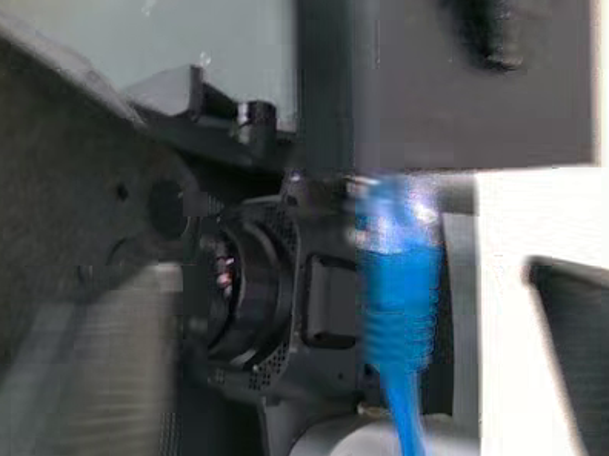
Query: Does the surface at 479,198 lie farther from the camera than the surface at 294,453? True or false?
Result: False
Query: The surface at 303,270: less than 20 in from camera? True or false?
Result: True
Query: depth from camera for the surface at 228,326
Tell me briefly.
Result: 11.6 in from the camera.
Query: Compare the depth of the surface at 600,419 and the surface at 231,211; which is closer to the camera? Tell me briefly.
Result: I'd say the surface at 600,419.
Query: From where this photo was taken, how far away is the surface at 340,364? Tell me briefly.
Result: Its depth is about 13.2 in.
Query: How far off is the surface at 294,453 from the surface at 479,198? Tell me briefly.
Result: Around 8.4 in.
